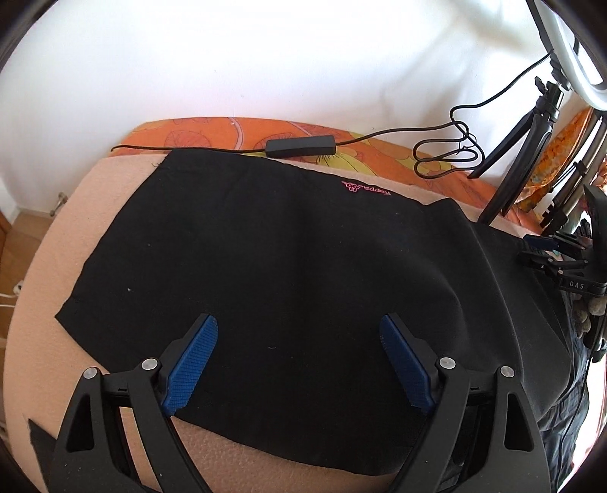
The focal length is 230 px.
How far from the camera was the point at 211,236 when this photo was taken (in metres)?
0.15

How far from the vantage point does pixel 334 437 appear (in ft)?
0.29

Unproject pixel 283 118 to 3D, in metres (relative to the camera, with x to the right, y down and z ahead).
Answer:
(-0.021, -0.170, 0.266)

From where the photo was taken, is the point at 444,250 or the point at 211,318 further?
the point at 444,250

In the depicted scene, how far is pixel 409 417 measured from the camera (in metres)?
0.09

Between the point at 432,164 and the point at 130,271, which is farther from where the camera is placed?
the point at 432,164

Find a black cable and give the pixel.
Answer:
(300,146)

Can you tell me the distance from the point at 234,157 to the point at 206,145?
4.7 cm

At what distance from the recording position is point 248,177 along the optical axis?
0.609 ft

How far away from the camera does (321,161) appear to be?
8.42 inches

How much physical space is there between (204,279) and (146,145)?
207mm

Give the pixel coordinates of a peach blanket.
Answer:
(46,266)

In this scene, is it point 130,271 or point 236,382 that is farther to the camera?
point 130,271

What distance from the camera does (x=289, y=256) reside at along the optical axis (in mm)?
147

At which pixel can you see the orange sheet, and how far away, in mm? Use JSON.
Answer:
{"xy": [213, 127], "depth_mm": 240}

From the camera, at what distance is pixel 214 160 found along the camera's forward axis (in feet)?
0.64

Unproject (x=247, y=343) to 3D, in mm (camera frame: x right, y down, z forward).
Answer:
(-28, 49, 116)

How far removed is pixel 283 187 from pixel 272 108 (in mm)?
152

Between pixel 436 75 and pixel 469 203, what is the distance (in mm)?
163

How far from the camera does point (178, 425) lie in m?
0.09

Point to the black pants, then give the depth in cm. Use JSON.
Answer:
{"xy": [288, 243], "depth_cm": 15.3}
